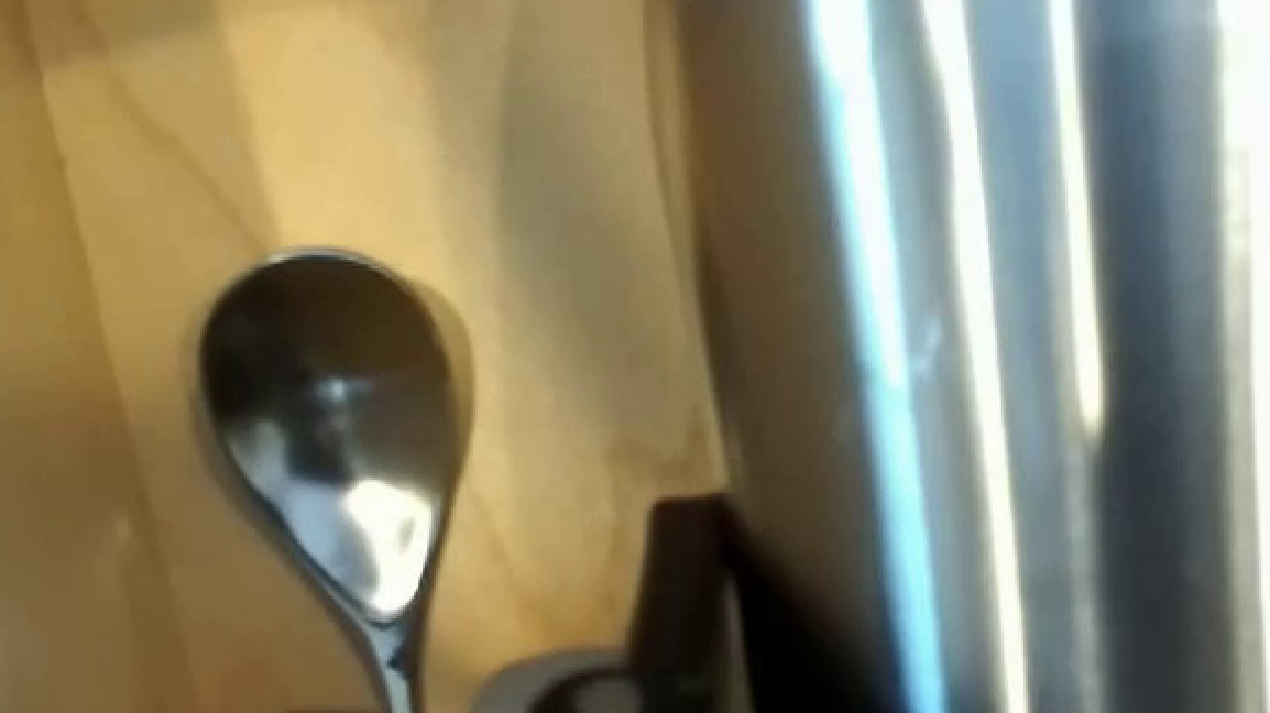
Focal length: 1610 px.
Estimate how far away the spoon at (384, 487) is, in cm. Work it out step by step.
Actual size: about 2.3 cm
Edge pixels: (249, 515), (458, 473)
Apparent size = sqrt((458 - 249)^2 + (515 - 473)^2) = 213 px
Depth = focal length * actual size / apparent size = 1610 * 2.3 / 213 = 17.4 cm
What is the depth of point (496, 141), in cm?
19.3
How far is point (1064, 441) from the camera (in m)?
0.130
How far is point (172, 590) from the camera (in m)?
0.186
